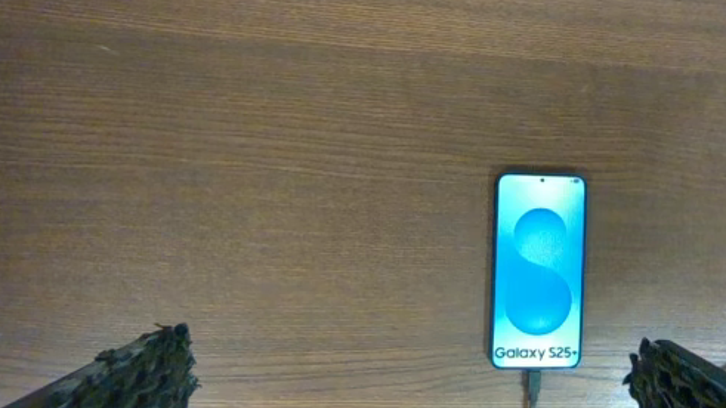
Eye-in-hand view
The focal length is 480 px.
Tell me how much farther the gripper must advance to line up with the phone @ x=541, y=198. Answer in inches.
10.9
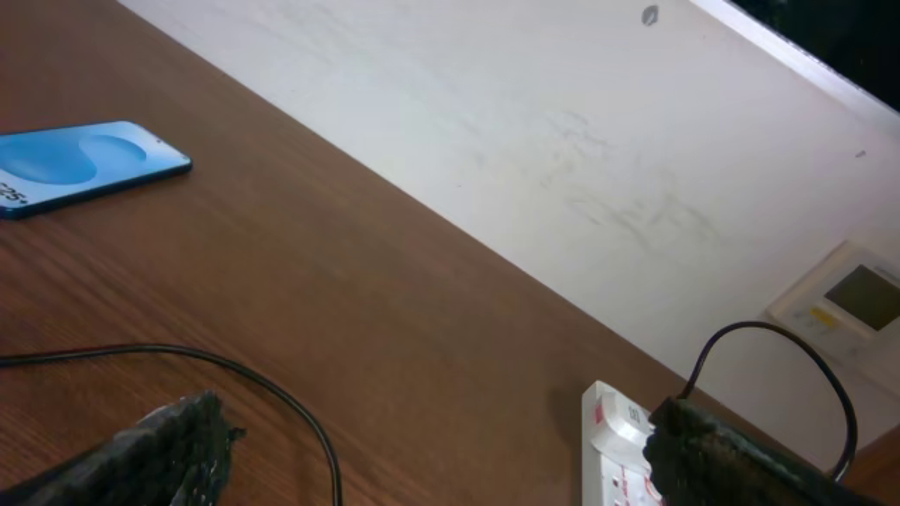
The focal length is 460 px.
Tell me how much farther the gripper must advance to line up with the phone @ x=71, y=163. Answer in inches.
10.1
